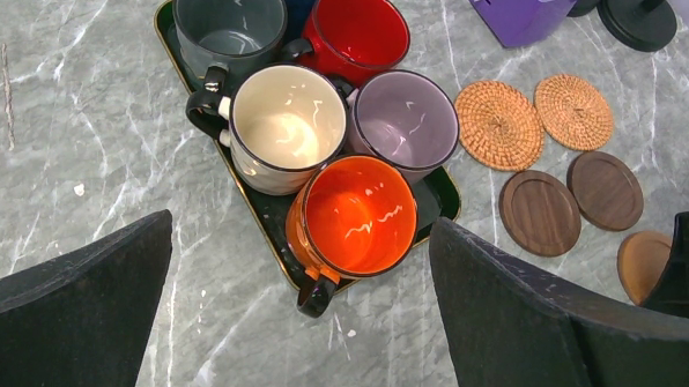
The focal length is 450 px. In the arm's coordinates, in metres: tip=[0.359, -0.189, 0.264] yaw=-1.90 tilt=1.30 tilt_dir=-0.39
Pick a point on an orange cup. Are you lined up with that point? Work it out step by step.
Orange cup: at (350, 223)
Where the gripper would land, going straight down: (243, 311)
Gap right in the image ≈ 0.087 m
Gap up in the image ≈ 0.076 m
Image right, in the arm's axes = (cos(yaw), sin(yaw)) = (cos(-1.90), sin(-1.90)) = (-0.323, -0.946)
Image up, in the arm's axes = (-sin(yaw), cos(yaw)) = (0.946, -0.323)
Move = gap right × image right + gap up × image up = 0.087 × (-0.323, -0.946) + 0.076 × (0.946, -0.323) = (0.044, -0.107) m
Target = tip + move = (0.359, -0.189) + (0.044, -0.107) = (0.403, -0.296) m
Length of the move = √(0.044² + (-0.107)²) = 0.116 m
Lined up (within 0.02 m)? 0.116 ≥ 0.02, so no
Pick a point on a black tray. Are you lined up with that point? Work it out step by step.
Black tray: at (436, 192)
Where the gripper would land, going straight down: (243, 311)
Gap right in the image ≈ 0.176 m
Gap up in the image ≈ 0.116 m
Image right, in the arm's axes = (cos(yaw), sin(yaw)) = (cos(-1.90), sin(-1.90)) = (-0.323, -0.946)
Image up, in the arm's axes = (-sin(yaw), cos(yaw)) = (0.946, -0.323)
Move = gap right × image right + gap up × image up = 0.176 × (-0.323, -0.946) + 0.116 × (0.946, -0.323) = (0.053, -0.204) m
Target = tip + move = (0.359, -0.189) + (0.053, -0.204) = (0.412, -0.393) m
Length of the move = √(0.053² + (-0.204)²) = 0.211 m
Lined up (within 0.02 m)? 0.211 ≥ 0.02, so no
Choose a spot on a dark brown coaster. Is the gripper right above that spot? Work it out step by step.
Dark brown coaster: at (539, 209)
Where the gripper would land, going straight down: (243, 311)
Gap right in the image ≈ 0.288 m
Gap up in the image ≈ 0.108 m
Image right, in the arm's axes = (cos(yaw), sin(yaw)) = (cos(-1.90), sin(-1.90)) = (-0.323, -0.946)
Image up, in the arm's axes = (-sin(yaw), cos(yaw)) = (0.946, -0.323)
Move = gap right × image right + gap up × image up = 0.288 × (-0.323, -0.946) + 0.108 × (0.946, -0.323) = (0.009, -0.307) m
Target = tip + move = (0.359, -0.189) + (0.009, -0.307) = (0.368, -0.496) m
Length of the move = √(0.009² + (-0.307)²) = 0.307 m
Lined up (within 0.02 m)? 0.307 ≥ 0.02, so no
